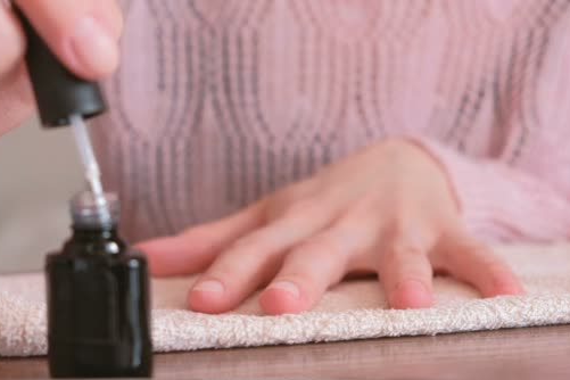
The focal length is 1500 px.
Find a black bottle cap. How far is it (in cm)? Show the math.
Pixel: (57, 83)
Edge pixels: (13, 7), (84, 117)
Apparent size = √((84 − 13)² + (117 − 7)²) = 131 px
Physical size ≈ 3.5 cm
Distance = focal length × physical size ÷ apparent size = 1500 × 3.5 ÷ 131 = 40.1 cm
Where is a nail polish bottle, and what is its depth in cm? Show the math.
Pixel: (98, 299)
Edge pixels: (89, 192), (102, 377)
Apparent size = √((102 − 89)² + (377 − 192)²) = 185 px
Physical size ≈ 4.8 cm
Distance = focal length × physical size ÷ apparent size = 1500 × 4.8 ÷ 185 = 38.9 cm
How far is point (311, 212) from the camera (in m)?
0.572
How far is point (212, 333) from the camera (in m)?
0.437
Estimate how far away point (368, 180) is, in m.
0.594
